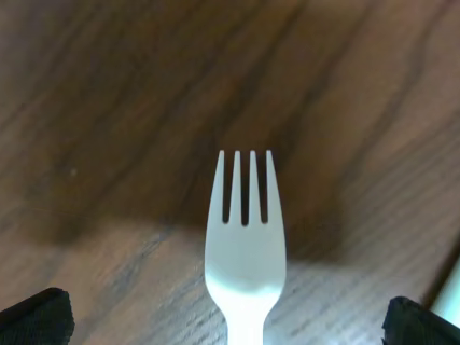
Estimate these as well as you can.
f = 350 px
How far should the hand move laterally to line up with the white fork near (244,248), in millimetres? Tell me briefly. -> 6 millimetres to the right, roughly.
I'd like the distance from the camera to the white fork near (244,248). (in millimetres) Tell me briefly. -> I'd estimate 109 millimetres.
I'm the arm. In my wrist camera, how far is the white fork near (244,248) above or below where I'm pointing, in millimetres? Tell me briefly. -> Looks like 10 millimetres up.
